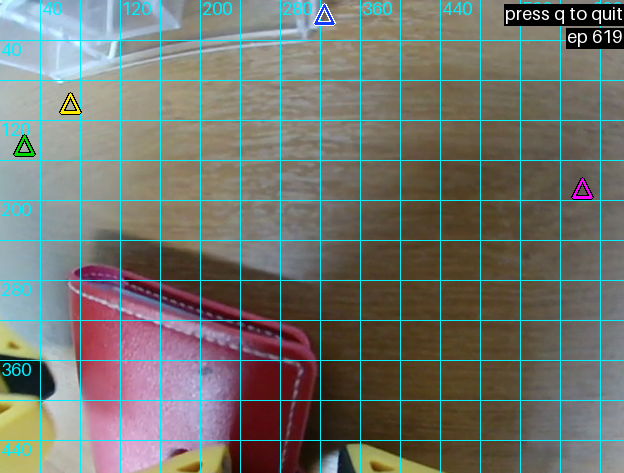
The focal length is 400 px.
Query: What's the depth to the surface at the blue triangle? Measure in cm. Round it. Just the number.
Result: 8
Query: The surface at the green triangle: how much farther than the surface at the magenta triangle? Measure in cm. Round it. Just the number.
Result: 6
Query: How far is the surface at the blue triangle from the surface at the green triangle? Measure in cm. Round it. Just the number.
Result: 13
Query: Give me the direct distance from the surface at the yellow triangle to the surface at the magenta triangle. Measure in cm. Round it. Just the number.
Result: 15
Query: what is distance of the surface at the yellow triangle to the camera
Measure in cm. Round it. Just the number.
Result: 11
